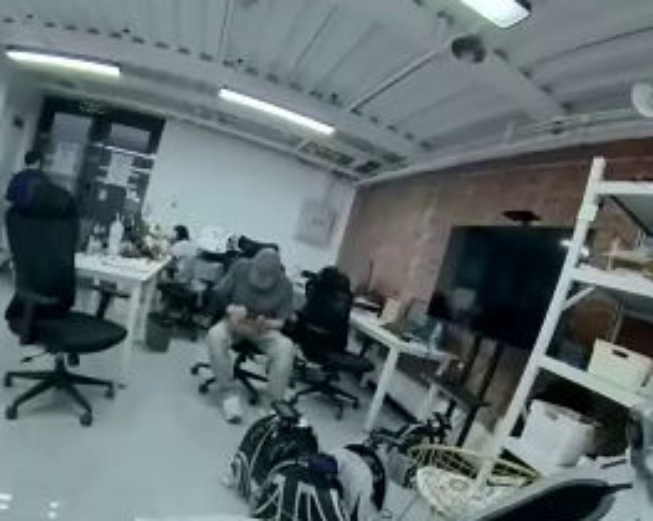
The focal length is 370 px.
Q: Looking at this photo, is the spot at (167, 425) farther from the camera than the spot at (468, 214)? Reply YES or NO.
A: NO
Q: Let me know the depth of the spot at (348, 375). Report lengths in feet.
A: 11.9
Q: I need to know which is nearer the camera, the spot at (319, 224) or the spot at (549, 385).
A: spot at (549, 385)
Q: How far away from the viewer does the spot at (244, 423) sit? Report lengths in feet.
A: 6.8
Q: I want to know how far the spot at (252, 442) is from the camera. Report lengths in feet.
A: 4.6
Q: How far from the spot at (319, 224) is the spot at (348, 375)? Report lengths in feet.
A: 7.3
